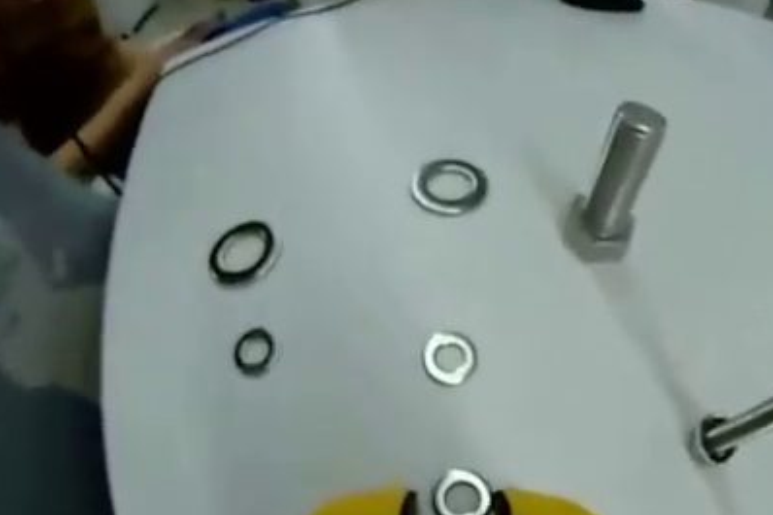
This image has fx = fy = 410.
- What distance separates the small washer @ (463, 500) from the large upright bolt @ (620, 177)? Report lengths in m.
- 0.125 m
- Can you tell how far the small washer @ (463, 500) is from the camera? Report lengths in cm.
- 12.3 cm
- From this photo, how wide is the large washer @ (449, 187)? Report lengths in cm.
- 3.5 cm
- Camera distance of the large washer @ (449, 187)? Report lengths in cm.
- 18.9 cm
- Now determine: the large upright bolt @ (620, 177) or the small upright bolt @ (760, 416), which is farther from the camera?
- the large upright bolt
